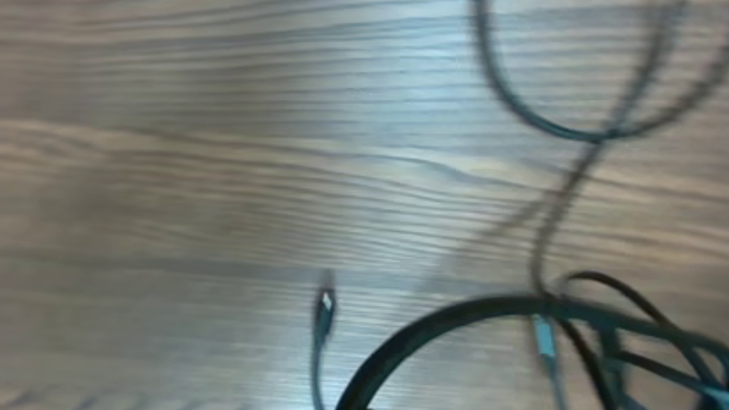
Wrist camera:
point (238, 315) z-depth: 331 mm.
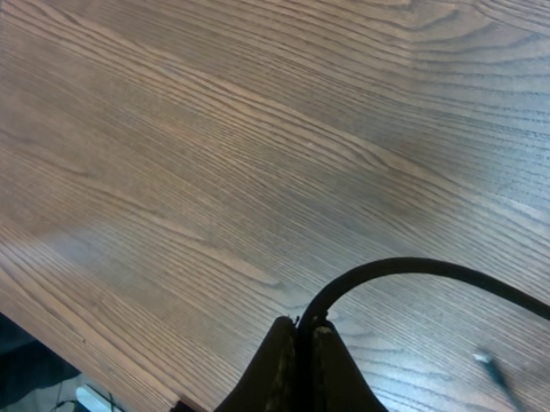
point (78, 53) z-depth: 445 mm.
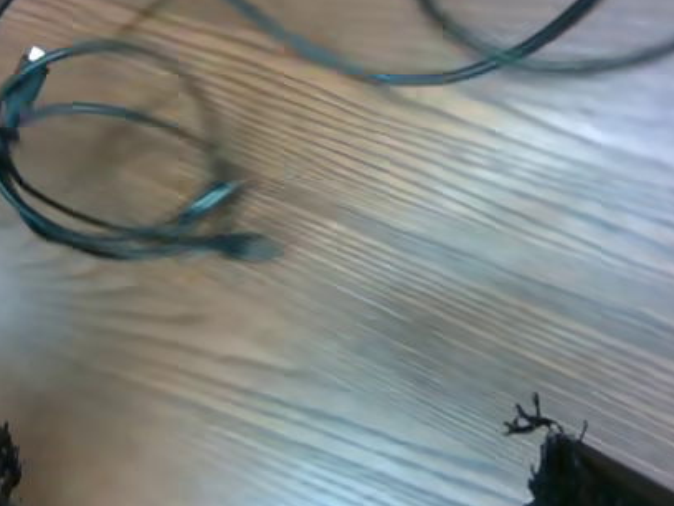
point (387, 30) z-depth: 274 mm.
